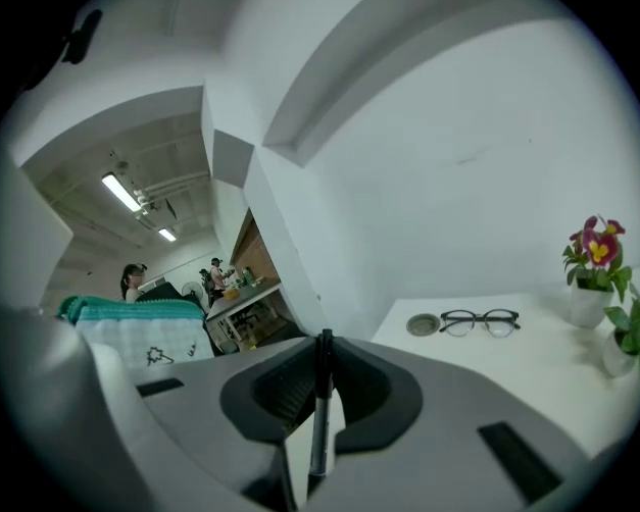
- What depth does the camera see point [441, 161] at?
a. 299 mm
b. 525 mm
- a. 299 mm
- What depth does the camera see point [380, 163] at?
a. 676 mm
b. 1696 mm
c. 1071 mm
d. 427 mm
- d. 427 mm
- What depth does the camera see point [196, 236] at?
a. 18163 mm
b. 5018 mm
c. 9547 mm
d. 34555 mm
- b. 5018 mm
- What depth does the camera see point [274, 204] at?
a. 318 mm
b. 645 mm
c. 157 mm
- b. 645 mm
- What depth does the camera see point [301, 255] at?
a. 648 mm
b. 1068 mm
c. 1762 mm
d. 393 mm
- a. 648 mm
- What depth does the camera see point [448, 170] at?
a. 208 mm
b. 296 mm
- b. 296 mm
